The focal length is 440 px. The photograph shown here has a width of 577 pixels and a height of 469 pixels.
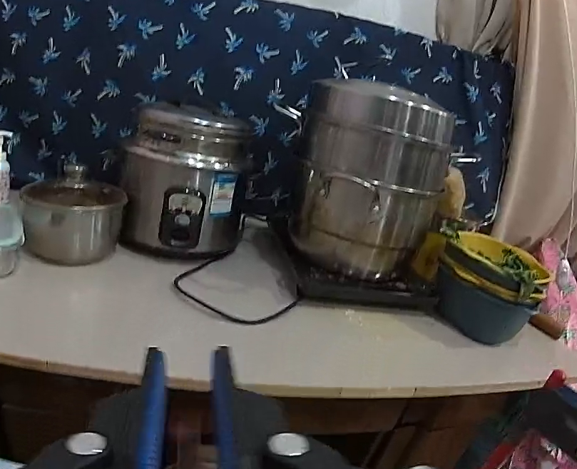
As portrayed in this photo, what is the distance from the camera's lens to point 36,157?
932 millimetres

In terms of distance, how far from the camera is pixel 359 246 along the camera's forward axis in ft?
2.429

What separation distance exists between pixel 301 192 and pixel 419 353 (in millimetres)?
341

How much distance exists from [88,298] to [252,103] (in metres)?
0.591

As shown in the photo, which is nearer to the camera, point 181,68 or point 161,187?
point 161,187

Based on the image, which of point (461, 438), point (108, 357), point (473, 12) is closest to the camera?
point (108, 357)

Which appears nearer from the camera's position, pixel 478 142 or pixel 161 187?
pixel 161 187

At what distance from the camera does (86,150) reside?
3.101 feet

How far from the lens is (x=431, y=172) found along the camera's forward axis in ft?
2.368

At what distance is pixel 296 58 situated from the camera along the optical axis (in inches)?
37.55

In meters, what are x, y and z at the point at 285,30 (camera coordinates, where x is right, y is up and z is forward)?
(0.012, 0.461, 0.926)

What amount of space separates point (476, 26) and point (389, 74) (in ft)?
1.116

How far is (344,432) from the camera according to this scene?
0.726m

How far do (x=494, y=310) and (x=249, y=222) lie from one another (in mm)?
614

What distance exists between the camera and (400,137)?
26.43 inches

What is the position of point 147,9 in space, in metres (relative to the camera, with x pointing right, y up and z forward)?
(-0.286, 0.502, 0.843)

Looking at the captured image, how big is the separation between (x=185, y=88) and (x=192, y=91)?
0.062 feet

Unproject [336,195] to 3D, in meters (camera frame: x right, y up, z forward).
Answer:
(0.080, 0.062, 0.715)

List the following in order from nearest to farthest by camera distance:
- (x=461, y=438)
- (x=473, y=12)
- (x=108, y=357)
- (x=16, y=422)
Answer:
(x=108, y=357) → (x=16, y=422) → (x=461, y=438) → (x=473, y=12)

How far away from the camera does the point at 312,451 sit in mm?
69

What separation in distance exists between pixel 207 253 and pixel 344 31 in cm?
61.1

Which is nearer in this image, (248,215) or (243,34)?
(243,34)

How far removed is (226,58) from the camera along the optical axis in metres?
0.921
